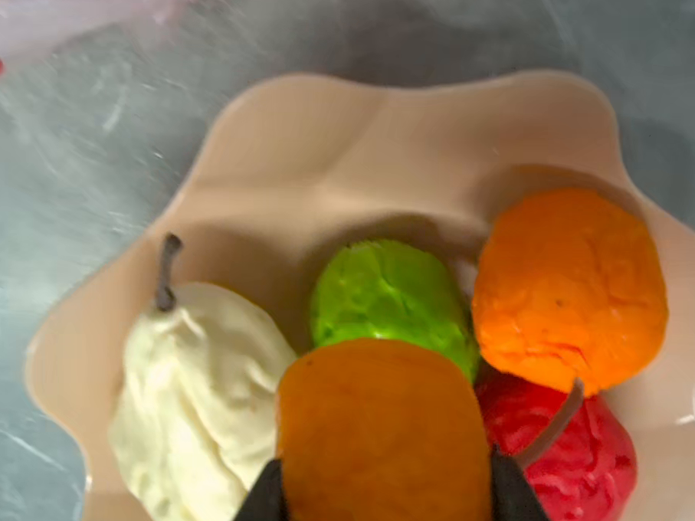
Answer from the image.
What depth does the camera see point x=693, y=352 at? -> 19.7cm
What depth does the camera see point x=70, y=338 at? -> 16.2cm
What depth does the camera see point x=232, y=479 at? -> 15.7cm
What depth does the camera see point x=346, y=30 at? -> 20.3cm
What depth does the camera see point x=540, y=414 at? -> 19.1cm
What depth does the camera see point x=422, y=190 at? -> 19.9cm
